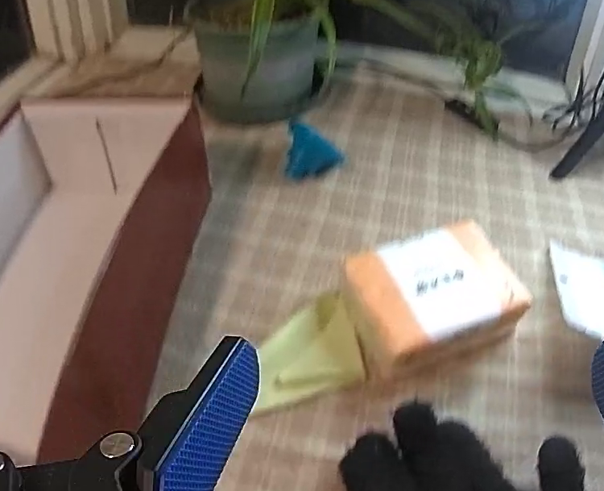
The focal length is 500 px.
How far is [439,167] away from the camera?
45.9 centimetres

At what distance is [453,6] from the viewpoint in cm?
46.9

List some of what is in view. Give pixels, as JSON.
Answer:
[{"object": "plant pot", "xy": [266, 72]}]

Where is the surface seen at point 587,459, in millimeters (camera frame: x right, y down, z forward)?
(171, 141, 255)

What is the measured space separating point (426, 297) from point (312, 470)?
5.03 inches

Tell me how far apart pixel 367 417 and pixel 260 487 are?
80 millimetres

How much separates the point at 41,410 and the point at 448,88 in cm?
53.7

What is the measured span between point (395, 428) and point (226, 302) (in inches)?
6.14

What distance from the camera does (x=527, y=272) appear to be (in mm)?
365

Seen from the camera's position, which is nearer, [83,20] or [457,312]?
[457,312]

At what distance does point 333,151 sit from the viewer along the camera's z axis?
425mm

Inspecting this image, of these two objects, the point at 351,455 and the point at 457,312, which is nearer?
the point at 351,455

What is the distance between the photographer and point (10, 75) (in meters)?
0.579

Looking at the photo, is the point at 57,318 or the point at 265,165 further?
the point at 265,165

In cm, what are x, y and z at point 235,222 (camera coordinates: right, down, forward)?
(-5.7, -1.9, 41.7)

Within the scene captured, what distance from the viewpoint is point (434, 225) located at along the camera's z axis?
406 mm

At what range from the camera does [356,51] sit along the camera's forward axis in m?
0.587

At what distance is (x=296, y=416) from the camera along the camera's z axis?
298 mm
